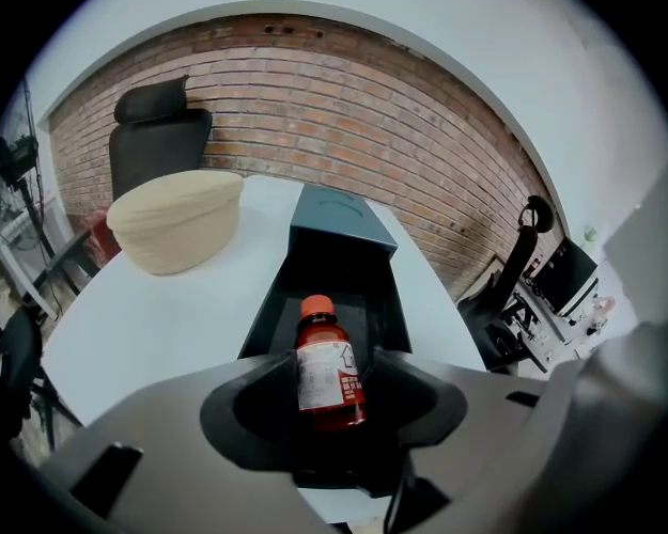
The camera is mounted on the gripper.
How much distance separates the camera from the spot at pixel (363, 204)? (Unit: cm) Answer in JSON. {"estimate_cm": 34.8}
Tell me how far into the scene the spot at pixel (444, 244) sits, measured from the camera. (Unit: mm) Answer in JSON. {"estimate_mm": 895}
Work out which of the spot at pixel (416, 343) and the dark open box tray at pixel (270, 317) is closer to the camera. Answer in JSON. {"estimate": "dark open box tray at pixel (270, 317)"}
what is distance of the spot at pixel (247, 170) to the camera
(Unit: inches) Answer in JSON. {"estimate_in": 23.3}
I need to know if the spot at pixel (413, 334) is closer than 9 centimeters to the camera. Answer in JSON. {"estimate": false}
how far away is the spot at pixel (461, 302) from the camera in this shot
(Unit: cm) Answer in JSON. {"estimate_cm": 85.6}
